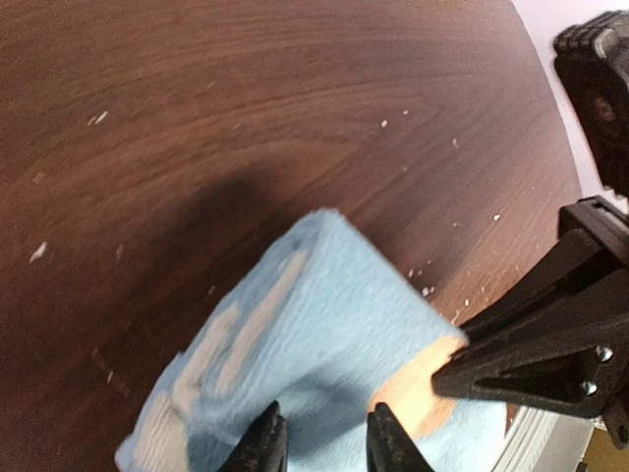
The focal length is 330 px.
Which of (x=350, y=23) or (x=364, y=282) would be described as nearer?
(x=364, y=282)

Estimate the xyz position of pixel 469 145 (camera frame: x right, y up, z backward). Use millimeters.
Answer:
(103, 71, -211)

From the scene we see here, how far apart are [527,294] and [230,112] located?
0.129 metres

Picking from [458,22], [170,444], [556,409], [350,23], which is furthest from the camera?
[458,22]

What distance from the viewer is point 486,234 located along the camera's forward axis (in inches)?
8.42

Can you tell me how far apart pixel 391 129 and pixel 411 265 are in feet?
0.235

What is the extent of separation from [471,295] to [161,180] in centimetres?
18.7

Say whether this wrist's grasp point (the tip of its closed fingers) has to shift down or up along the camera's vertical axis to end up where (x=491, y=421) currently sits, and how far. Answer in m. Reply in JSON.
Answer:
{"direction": "down", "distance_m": 0.026}

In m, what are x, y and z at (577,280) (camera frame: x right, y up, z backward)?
(0.094, -0.013, -0.097)

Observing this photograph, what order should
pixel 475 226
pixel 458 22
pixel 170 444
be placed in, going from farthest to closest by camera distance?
1. pixel 458 22
2. pixel 475 226
3. pixel 170 444

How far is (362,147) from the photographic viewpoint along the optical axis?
151mm

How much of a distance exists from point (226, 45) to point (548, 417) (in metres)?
0.465

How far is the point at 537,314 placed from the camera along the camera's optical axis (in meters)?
0.096

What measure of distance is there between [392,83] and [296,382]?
160mm

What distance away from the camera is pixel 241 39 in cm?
11.8

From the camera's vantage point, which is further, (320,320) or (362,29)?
(362,29)

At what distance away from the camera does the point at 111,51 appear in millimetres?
88

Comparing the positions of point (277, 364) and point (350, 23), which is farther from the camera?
point (350, 23)

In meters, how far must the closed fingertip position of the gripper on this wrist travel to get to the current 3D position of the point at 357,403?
0.011

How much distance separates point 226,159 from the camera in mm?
114

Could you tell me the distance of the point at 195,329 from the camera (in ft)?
0.340

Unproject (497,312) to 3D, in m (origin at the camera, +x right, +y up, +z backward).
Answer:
(0.064, -0.024, -0.107)

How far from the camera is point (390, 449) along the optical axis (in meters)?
0.066

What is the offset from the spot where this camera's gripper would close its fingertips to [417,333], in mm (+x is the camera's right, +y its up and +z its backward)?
(28, 26, -5)

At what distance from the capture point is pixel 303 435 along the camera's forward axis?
91mm

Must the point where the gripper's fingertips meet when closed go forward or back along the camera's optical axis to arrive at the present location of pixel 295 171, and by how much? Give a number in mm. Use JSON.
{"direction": "forward", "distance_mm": 37}

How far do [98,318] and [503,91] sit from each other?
34.9 cm
